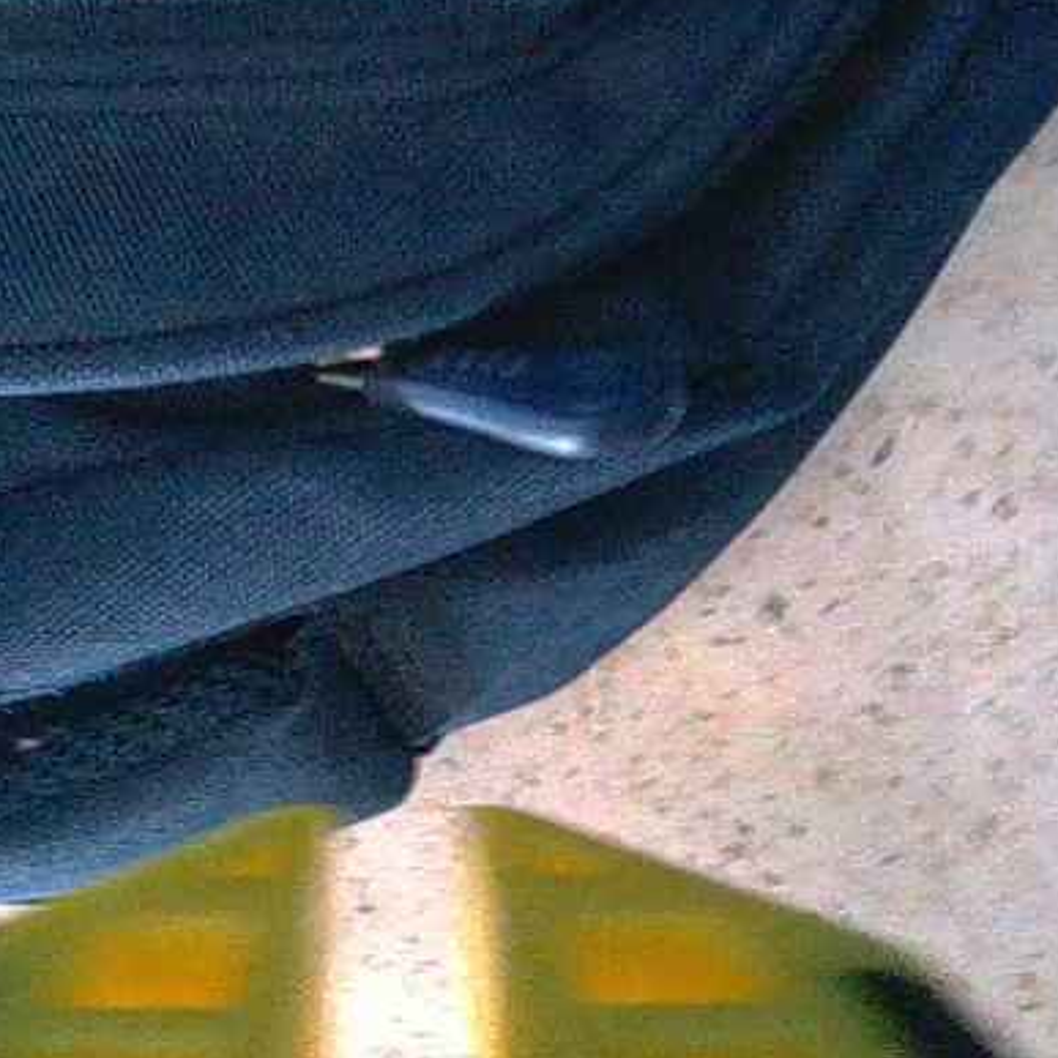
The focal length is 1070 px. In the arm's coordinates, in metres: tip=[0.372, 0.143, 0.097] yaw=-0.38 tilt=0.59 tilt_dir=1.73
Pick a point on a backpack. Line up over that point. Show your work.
Backpack: at (165, 293)
Going straight down, the gripper lands at: (567, 698)
Offset right in the picture ~ -0.036 m
Offset up in the picture ~ 0.057 m
Picture right, in the arm's axes = (cos(yaw), sin(yaw)) = (cos(-0.38), sin(-0.38)) = (0.929, -0.371)
Picture up, in the arm's axes = (-sin(yaw), cos(yaw)) = (0.371, 0.929)
Move = offset right * picture right + offset up * picture up = -0.036 * (0.929, -0.371) + 0.057 * (0.371, 0.929) = (-0.012, 0.066) m
Target = tip + move = (0.372, 0.143) + (-0.012, 0.066) = (0.360, 0.209) m
Distance to move = sqrt((-0.012)**2 + 0.066**2) = 0.067 m
Lined up before the move (within 0.02 m)? 0.067 >= 0.02, so no
